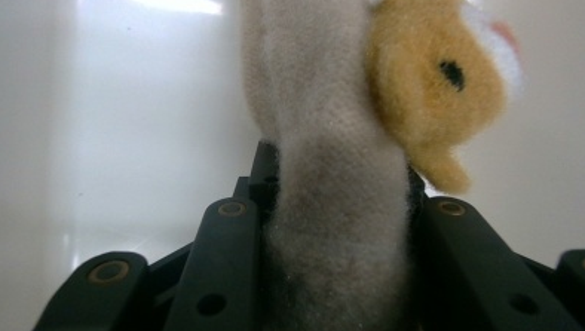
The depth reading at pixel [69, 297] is 0.054 meters.
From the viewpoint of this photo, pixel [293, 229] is 0.073 meters away.
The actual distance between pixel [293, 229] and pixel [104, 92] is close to 0.102 meters.
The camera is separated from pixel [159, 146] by 0.136 meters.
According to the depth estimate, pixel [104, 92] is 0.128 meters from the camera.
